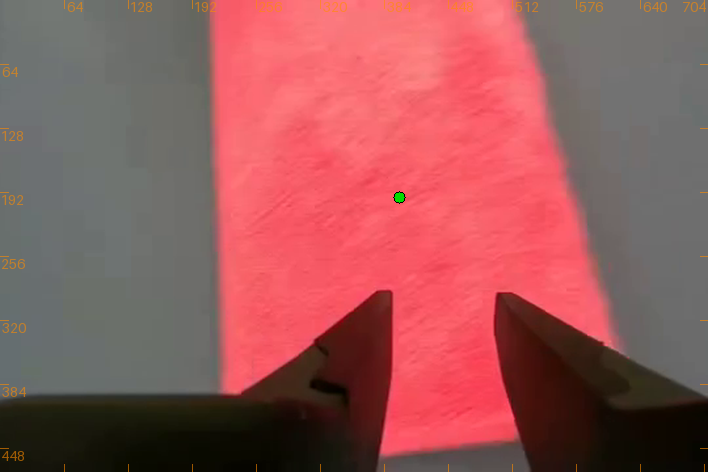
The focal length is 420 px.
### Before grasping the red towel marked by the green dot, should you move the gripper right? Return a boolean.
False

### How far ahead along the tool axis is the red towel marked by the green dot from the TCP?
Approximately 4.1 in

